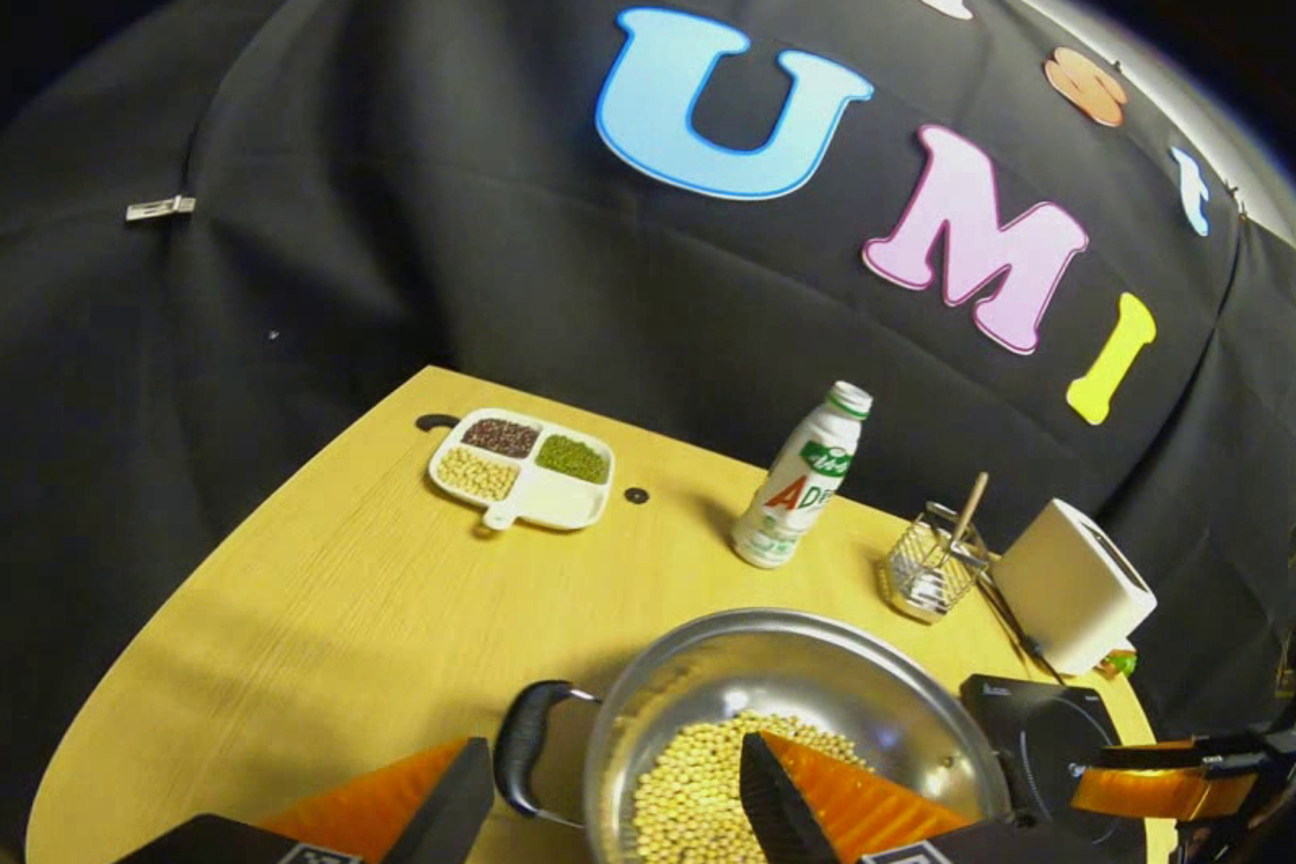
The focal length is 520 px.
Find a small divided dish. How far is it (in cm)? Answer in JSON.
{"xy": [549, 495], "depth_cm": 44.3}
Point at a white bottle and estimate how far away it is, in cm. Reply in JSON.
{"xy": [801, 484], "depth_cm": 42.7}
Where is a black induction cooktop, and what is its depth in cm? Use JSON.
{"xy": [1020, 720], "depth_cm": 30.2}
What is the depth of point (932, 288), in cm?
56.6
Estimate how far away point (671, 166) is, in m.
0.490
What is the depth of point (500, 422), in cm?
51.1
